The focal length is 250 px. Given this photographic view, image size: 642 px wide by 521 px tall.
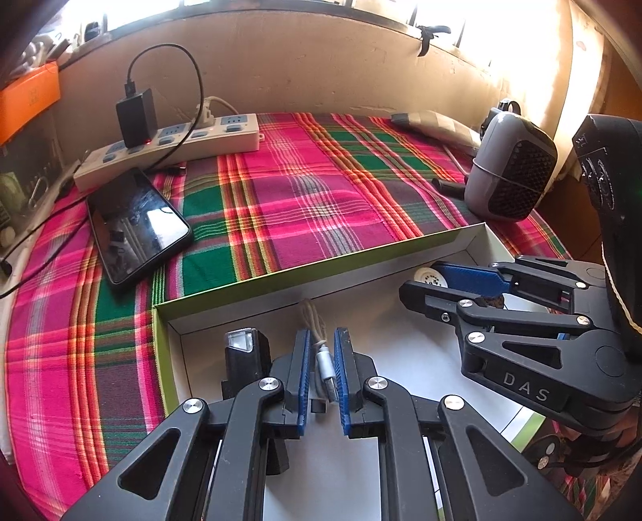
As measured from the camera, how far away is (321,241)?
180mm

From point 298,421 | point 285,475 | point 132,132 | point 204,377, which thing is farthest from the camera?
point 132,132

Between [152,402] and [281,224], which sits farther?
[281,224]

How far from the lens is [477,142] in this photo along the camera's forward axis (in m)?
0.335

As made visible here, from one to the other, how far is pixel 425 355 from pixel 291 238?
0.402 feet

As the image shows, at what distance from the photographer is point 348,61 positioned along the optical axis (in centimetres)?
32.1

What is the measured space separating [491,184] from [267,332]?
0.252 m

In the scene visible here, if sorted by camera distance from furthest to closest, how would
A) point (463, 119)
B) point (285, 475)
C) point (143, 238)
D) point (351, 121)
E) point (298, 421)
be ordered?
point (463, 119) → point (351, 121) → point (143, 238) → point (285, 475) → point (298, 421)

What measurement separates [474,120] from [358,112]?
1.200 feet

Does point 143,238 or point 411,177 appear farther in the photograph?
point 411,177

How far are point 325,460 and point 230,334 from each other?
0.257ft

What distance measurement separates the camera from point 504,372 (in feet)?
0.210

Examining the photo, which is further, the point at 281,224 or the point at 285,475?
the point at 281,224

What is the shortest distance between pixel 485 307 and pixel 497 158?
0.184 m

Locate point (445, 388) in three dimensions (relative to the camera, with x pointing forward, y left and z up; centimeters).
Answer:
(12.6, -7.7, -7.2)

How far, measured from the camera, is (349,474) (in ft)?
0.305

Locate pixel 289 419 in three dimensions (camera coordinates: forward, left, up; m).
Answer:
(0.064, 0.009, -0.044)

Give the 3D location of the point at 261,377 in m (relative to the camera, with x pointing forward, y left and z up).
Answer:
(0.094, 0.025, -0.044)

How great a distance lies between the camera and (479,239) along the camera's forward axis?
0.182 metres

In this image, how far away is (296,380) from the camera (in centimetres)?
7.8

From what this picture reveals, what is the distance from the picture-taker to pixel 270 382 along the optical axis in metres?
0.077

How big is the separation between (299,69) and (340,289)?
0.396 m

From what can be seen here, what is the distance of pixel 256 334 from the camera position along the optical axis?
0.105 metres
